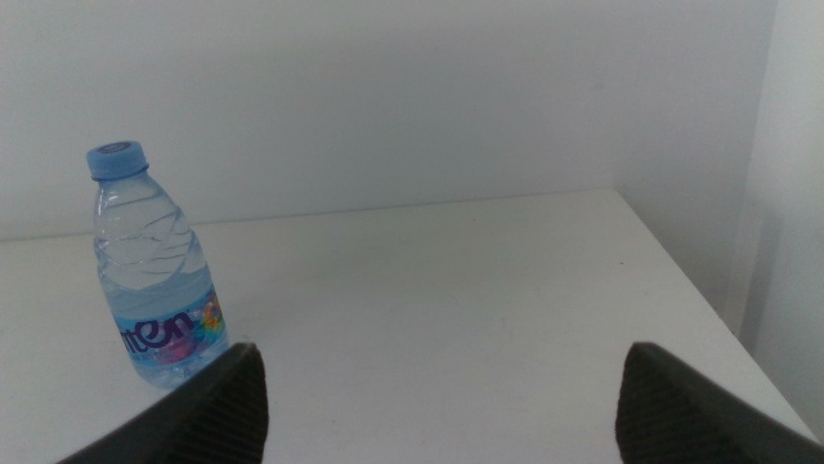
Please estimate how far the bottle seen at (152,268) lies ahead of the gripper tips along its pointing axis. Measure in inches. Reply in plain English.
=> Only counting the approach direction, the bottle seen at (152,268) is forward of the fingertip plane by 9.1 in.
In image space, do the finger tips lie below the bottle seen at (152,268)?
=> Yes.
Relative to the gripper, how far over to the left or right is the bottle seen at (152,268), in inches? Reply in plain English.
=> Measured left/right from the fingertips, the bottle seen at (152,268) sits 6.6 in left.
